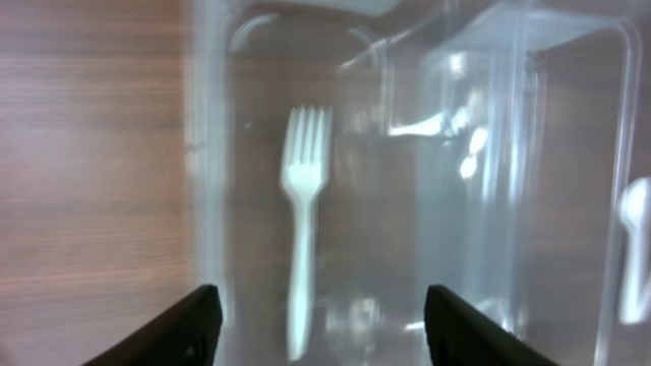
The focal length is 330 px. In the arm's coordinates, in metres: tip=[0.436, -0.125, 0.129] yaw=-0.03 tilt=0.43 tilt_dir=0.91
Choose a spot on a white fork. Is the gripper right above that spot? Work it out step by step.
White fork: at (306, 151)
Going straight down, the gripper lands at: (272, 211)
Gap right in the image ≈ 0.024 m
Gap up in the image ≈ 0.042 m
Image right, in the arm's axes = (cos(yaw), sin(yaw)) = (cos(-0.03), sin(-0.03)) = (1.000, -0.030)
Image up, in the arm's axes = (-sin(yaw), cos(yaw)) = (0.030, 1.000)
Move = gap right * image right + gap up * image up = 0.024 * (1.000, -0.030) + 0.042 * (0.030, 1.000) = (0.025, 0.041) m
Goal = tip + move = (0.436, -0.125) + (0.025, 0.041) = (0.461, -0.084) m
Distance to move = sqrt(0.025^2 + 0.041^2) = 0.048 m
Lined up (within 0.02 m)? 0.048 >= 0.02, so no
